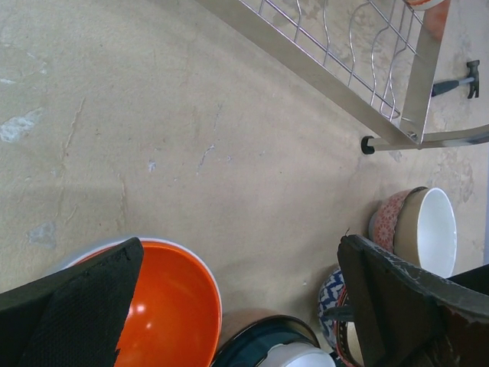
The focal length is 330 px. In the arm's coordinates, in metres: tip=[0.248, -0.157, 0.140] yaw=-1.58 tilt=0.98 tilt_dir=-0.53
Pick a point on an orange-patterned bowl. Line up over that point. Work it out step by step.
Orange-patterned bowl: at (171, 326)
Where the gripper would land: (149, 214)
Error right in the picture ≈ 0.002 m
Error up in the picture ≈ -0.073 m
Picture right, in the arm's axes = (cos(yaw), sin(yaw)) = (cos(-1.58), sin(-1.58)) = (-0.009, -1.000)
Picture up, in the arm's axes = (-sin(yaw), cos(yaw)) = (1.000, -0.009)
Move = error right · picture right + error up · picture up = 0.002 · (-0.009, -1.000) + (-0.073) · (1.000, -0.009) = (-0.073, -0.001) m
Target = tip + move = (0.248, -0.157) + (-0.073, -0.001) = (0.175, -0.158) m
Length of the move = √((-0.073)² + (-0.001)²) = 0.073 m
Lined up before the move (within 0.02 m)? 0.073 ≥ 0.02, so no
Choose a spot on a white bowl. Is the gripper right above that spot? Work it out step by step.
White bowl: at (426, 225)
Where the gripper would land: (149, 214)
Error right in the picture ≈ 0.337 m
Error up in the picture ≈ -0.032 m
Picture right, in the arm's axes = (cos(yaw), sin(yaw)) = (cos(-1.58), sin(-1.58)) = (-0.009, -1.000)
Picture up, in the arm's axes = (-sin(yaw), cos(yaw)) = (1.000, -0.009)
Move = error right · picture right + error up · picture up = 0.337 · (-0.009, -1.000) + (-0.032) · (1.000, -0.009) = (-0.035, -0.337) m
Target = tip + move = (0.248, -0.157) + (-0.035, -0.337) = (0.213, -0.494) m
Length of the move = √((-0.035)² + (-0.337)²) = 0.339 m
Lined up (within 0.02 m)? 0.339 ≥ 0.02, so no
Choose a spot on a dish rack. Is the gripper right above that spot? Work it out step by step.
Dish rack: at (359, 45)
Where the gripper would land: (149, 214)
Error right in the picture ≈ 0.252 m
Error up in the picture ≈ 0.189 m
Picture right, in the arm's axes = (cos(yaw), sin(yaw)) = (cos(-1.58), sin(-1.58)) = (-0.009, -1.000)
Picture up, in the arm's axes = (-sin(yaw), cos(yaw)) = (1.000, -0.009)
Move = error right · picture right + error up · picture up = 0.252 · (-0.009, -1.000) + 0.189 · (1.000, -0.009) = (0.187, -0.254) m
Target = tip + move = (0.248, -0.157) + (0.187, -0.254) = (0.435, -0.411) m
Length of the move = √(0.187² + (-0.254)²) = 0.315 m
Lined up (within 0.02 m)? 0.315 ≥ 0.02, so no
